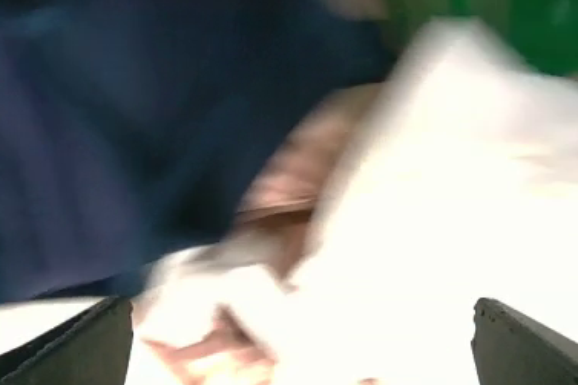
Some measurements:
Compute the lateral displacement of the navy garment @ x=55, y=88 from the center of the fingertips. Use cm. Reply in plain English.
Compared with the fingertips, the navy garment sits off to the side by 7.3 centimeters to the left.
